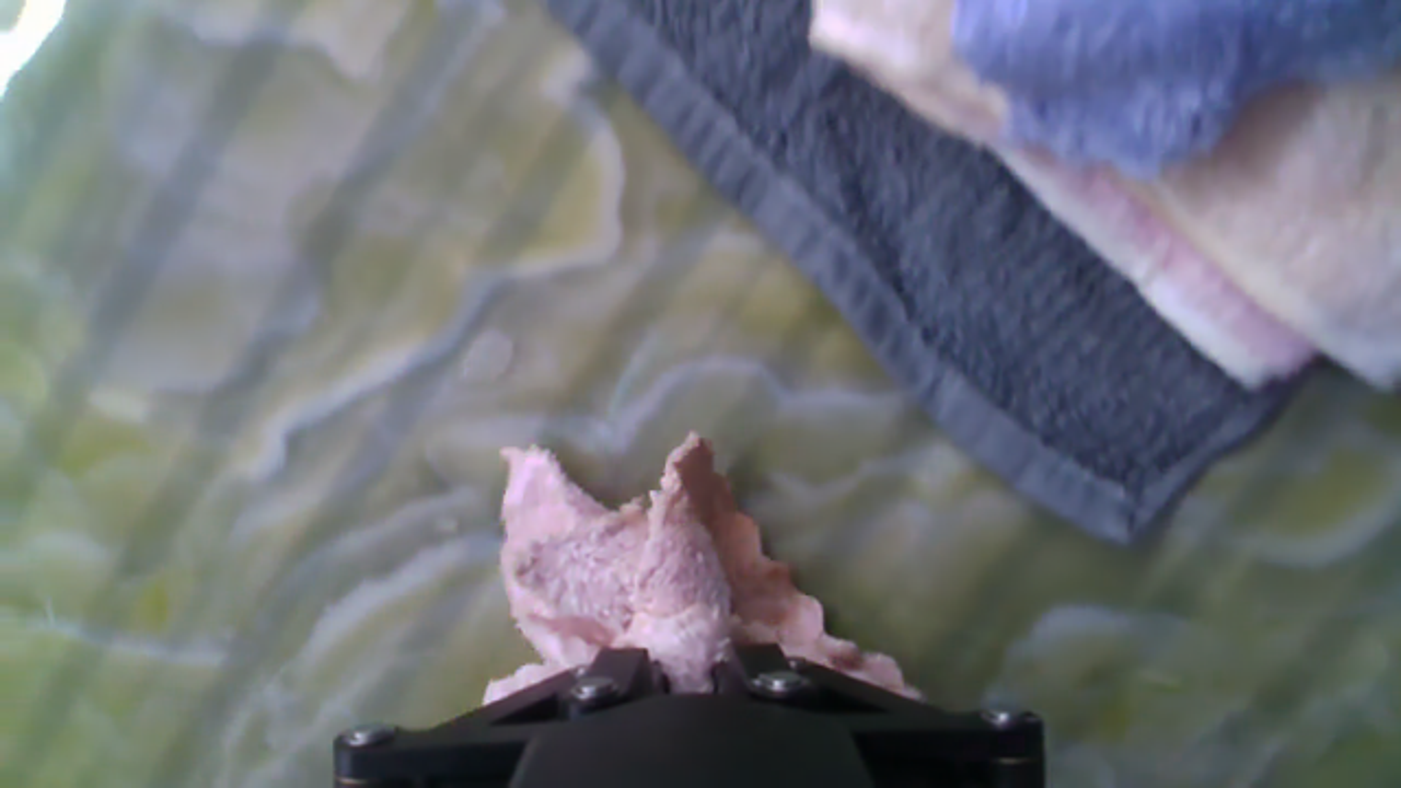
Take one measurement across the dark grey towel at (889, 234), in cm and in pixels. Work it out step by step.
Real span ≈ 5.0 cm
Opposite edges: (834, 304), (962, 142)
Span in the image = √((962 − 834)² + (304 − 142)²) = 206 px
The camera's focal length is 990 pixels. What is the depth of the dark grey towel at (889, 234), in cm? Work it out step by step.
Distance from the camera = focal length × real span ÷ span in the image = 990 × 5.0 ÷ 206 = 24.0 cm
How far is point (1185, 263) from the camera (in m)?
0.231
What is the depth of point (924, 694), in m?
0.272
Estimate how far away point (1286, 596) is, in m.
0.261
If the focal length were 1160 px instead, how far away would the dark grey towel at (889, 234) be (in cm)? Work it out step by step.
Distance from the camera = focal length × real span ÷ span in the image = 1160 × 5.0 ÷ 206 = 28.2 cm
